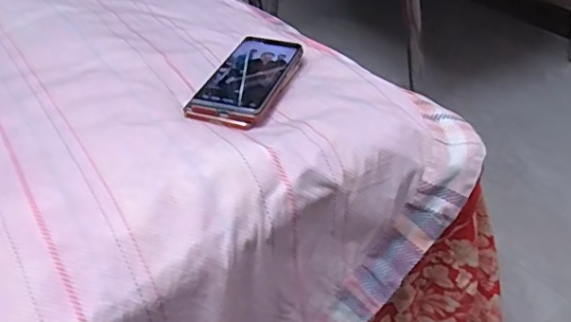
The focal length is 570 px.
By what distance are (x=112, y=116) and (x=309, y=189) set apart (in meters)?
0.21

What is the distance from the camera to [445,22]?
5.356ft

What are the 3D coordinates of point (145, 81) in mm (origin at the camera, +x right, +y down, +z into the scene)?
(-150, -84, 603)

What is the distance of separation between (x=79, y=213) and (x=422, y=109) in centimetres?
35.1

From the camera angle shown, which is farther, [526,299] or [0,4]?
[526,299]

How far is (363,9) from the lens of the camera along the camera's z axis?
75.48 inches

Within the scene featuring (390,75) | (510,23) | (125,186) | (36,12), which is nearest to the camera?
(125,186)

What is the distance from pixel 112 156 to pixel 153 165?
0.04 m

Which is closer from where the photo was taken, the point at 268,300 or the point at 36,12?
the point at 268,300

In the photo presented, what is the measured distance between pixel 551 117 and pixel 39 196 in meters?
1.26

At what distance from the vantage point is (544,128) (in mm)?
1349

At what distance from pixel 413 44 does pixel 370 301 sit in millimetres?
747

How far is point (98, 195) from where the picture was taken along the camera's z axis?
1.506 ft

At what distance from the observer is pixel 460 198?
22.23 inches

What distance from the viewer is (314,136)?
20.48 inches

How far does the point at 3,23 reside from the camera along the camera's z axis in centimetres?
73.2

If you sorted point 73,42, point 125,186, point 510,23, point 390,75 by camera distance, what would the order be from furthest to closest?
point 510,23 → point 390,75 → point 73,42 → point 125,186

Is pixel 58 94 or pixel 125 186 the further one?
pixel 58 94

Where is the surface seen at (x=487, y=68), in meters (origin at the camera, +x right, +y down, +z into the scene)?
(0.543, -0.248, 1.521)

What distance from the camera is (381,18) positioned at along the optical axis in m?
1.91

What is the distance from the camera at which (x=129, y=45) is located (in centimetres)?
67.7

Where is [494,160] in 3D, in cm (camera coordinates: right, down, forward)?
(45.9, -0.1, 123.8)

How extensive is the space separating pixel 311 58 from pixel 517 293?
1.929 ft
